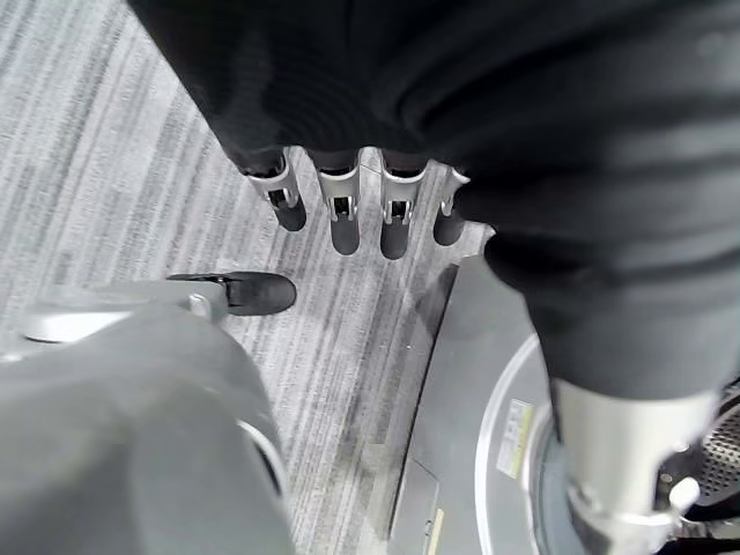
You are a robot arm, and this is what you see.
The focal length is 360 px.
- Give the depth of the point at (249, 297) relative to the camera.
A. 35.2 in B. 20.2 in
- B. 20.2 in
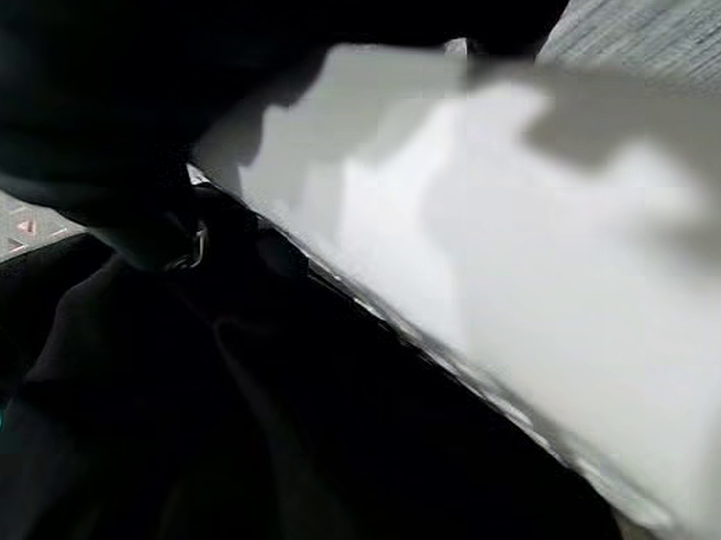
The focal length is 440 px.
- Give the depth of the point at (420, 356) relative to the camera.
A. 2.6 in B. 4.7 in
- B. 4.7 in
